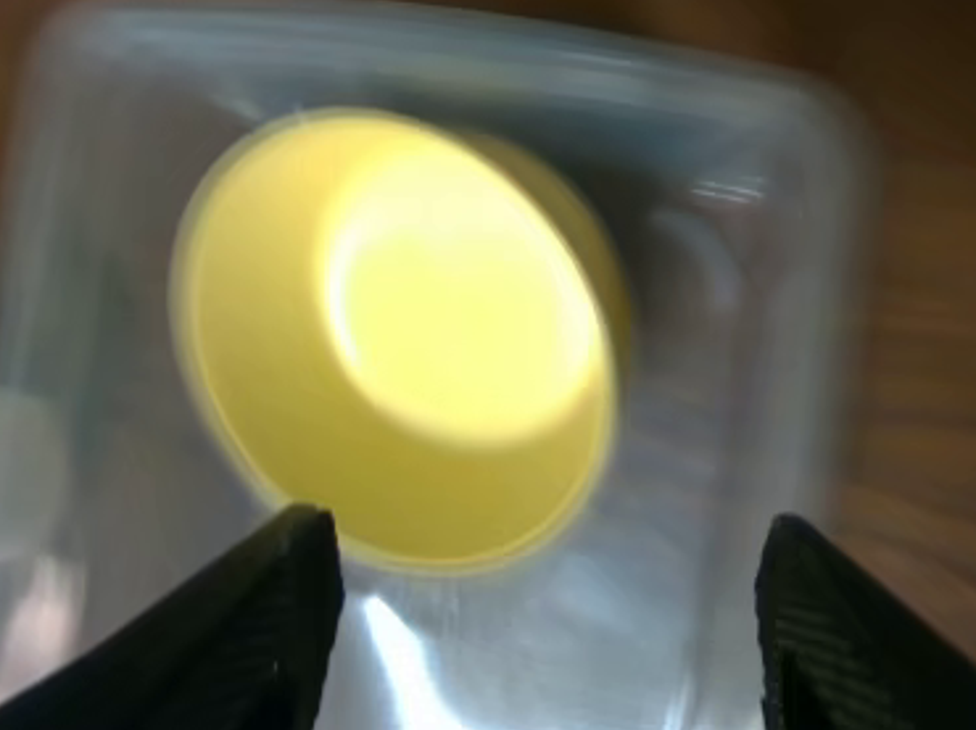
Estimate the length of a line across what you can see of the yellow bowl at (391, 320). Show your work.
Real size ~ 11.0 cm
Opposite edges: (372, 559), (415, 126)
Size in the image = sqrt((415 - 372)**2 + (559 - 126)**2) = 435 px
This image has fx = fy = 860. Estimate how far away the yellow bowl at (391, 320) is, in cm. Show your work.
Depth = focal length * real size / size in the image = 860 * 11.0 / 435 = 21.7 cm
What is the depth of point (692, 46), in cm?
26.1
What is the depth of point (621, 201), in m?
0.264
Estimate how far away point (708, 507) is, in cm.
25.6
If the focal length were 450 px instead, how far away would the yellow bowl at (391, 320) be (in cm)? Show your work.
Depth = focal length * real size / size in the image = 450 * 11.0 / 435 = 11.4 cm
